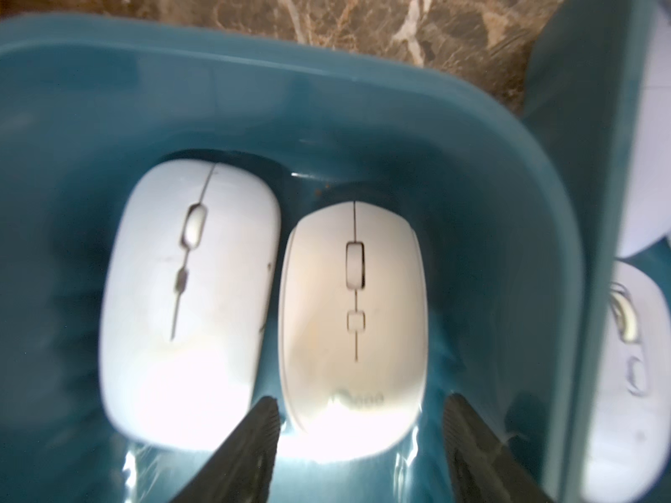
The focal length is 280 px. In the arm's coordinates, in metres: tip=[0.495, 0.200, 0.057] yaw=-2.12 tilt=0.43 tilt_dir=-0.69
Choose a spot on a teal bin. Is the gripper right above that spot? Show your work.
Teal bin: at (89, 98)
Where the gripper would land: (360, 398)
Error right in the picture: about -0.072 m
Error up in the picture: about 0.087 m
Picture right, in the arm's axes = (cos(yaw), sin(yaw)) = (cos(-2.12), sin(-2.12)) = (-0.522, -0.853)
Picture up, in the arm's axes = (-sin(yaw), cos(yaw)) = (0.853, -0.522)
Move = error right * picture right + error up * picture up = -0.072 * (-0.522, -0.853) + 0.087 * (0.853, -0.522) = (0.112, 0.016) m
Goal = tip + move = (0.495, 0.200) + (0.112, 0.016) = (0.607, 0.216) m
Distance to move = sqrt(0.112^2 + 0.016^2) = 0.113 m
Lined up (within 0.02 m)? 0.113 >= 0.02, so no
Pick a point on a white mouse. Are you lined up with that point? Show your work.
White mouse: at (193, 257)
Where the gripper would land: (360, 398)
Error right in the picture: about -0.060 m
Error up in the picture: about 0.048 m
Picture right, in the arm's axes = (cos(yaw), sin(yaw)) = (cos(-2.12), sin(-2.12)) = (-0.522, -0.853)
Picture up, in the arm's axes = (-sin(yaw), cos(yaw)) = (0.853, -0.522)
Move = error right * picture right + error up * picture up = -0.060 * (-0.522, -0.853) + 0.048 * (0.853, -0.522) = (0.072, 0.026) m
Goal = tip + move = (0.495, 0.200) + (0.072, 0.026) = (0.567, 0.226) m
Distance to move = sqrt(0.072^2 + 0.026^2) = 0.077 m
Lined up (within 0.02 m)? 0.077 >= 0.02, so no
